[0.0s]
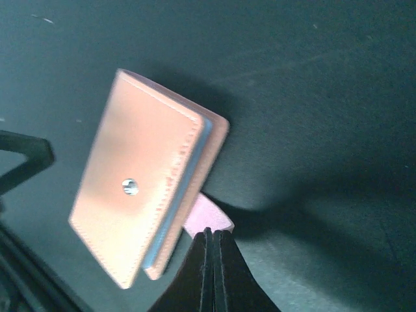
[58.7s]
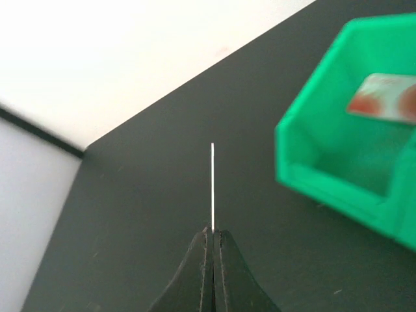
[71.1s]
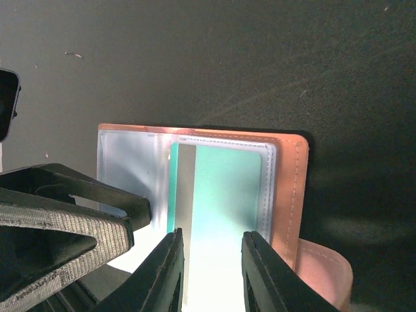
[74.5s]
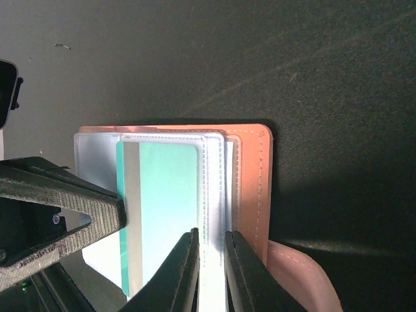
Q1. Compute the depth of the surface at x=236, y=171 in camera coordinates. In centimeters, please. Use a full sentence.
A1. The distance from the camera to the surface at x=236, y=171 is 9.6 centimeters.

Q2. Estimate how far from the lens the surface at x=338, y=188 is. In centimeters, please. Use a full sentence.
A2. The distance from the camera to the surface at x=338, y=188 is 7.5 centimeters.

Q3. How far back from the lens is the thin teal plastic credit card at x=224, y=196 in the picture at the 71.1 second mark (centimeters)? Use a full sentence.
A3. Judging by eye, the thin teal plastic credit card at x=224, y=196 in the picture at the 71.1 second mark is 11.8 centimeters from the camera.

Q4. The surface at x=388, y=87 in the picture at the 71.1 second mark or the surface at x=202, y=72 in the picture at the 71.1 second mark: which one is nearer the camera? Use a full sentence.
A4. Looking at the surface at x=388, y=87 in the picture at the 71.1 second mark and the surface at x=202, y=72 in the picture at the 71.1 second mark, what sits nearer the lens is the surface at x=388, y=87 in the picture at the 71.1 second mark.

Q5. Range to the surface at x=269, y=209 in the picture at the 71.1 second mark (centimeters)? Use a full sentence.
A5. The surface at x=269, y=209 in the picture at the 71.1 second mark sits 10.6 centimeters from the camera.

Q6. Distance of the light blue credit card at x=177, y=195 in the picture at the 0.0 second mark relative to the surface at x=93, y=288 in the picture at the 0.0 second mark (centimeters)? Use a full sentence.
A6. The Euclidean distance from the surface at x=93, y=288 in the picture at the 0.0 second mark to the light blue credit card at x=177, y=195 in the picture at the 0.0 second mark measures 13.0 centimeters.

